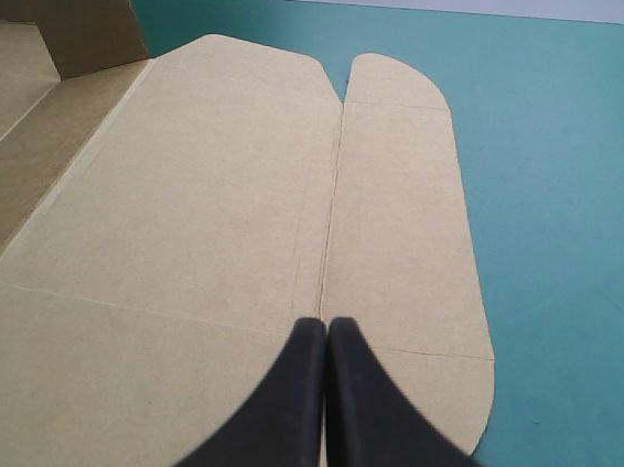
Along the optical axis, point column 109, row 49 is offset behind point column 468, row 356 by 17.4 centimeters.
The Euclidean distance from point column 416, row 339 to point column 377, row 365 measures 21.3 centimeters.
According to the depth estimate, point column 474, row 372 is 29.9 centimeters from the camera.
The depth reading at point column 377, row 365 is 9.8 centimeters.
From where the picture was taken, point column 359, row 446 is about 7.3 centimeters away.
